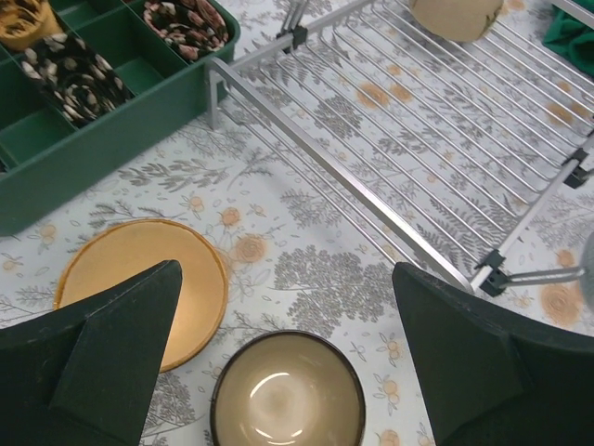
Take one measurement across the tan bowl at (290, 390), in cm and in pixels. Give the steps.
Physical size ≈ 10.7 cm
Edges: (215, 388), (361, 388)
Apparent size = 361 - 215 = 146 px
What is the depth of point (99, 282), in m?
0.254
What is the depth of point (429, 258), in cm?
25.9
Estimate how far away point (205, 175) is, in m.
0.381
